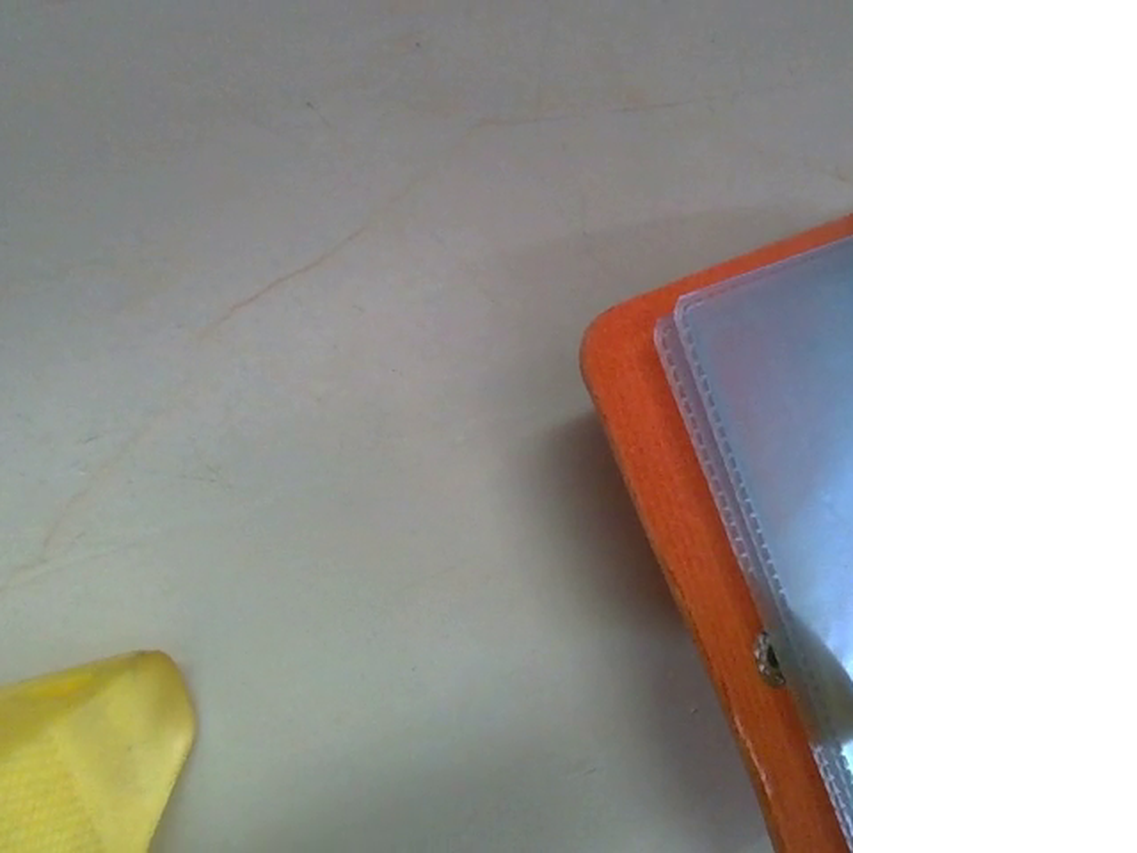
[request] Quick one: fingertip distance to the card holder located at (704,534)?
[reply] 3.7 cm in a straight line.
